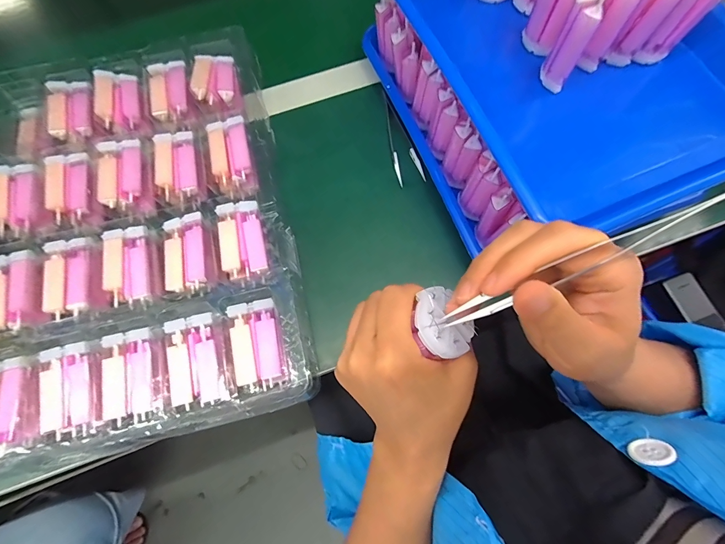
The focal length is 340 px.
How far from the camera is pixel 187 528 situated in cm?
99.3

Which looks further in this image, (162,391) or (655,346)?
(162,391)

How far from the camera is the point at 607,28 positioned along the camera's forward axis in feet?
0.907

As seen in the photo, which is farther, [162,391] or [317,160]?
[317,160]

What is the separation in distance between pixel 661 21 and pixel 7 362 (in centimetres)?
60.2

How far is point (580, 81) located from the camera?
320mm

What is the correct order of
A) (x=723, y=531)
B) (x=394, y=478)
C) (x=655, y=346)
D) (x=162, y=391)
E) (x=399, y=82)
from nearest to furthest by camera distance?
(x=723, y=531), (x=394, y=478), (x=655, y=346), (x=162, y=391), (x=399, y=82)

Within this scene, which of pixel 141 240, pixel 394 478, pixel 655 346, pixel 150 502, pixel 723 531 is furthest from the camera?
pixel 150 502

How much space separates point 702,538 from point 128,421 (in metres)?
0.361

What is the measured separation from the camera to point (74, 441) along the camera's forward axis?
0.276 metres

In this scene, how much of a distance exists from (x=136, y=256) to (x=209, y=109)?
18.0 cm

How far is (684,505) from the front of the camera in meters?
0.157

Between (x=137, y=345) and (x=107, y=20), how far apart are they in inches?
50.10

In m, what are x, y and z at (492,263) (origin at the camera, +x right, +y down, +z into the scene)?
(0.064, -0.004, 0.168)

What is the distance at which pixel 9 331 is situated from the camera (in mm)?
303

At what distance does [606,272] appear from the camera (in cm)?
15.9

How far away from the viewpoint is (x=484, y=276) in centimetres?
16.9

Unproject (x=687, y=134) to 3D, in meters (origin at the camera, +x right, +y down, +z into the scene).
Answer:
(0.306, -0.129, 0.322)

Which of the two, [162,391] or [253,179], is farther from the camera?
[253,179]

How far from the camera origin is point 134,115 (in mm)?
376

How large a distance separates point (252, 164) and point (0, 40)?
1.172m

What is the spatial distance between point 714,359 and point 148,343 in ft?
1.378

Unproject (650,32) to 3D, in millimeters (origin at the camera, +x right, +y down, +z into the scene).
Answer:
(238, -197, 284)
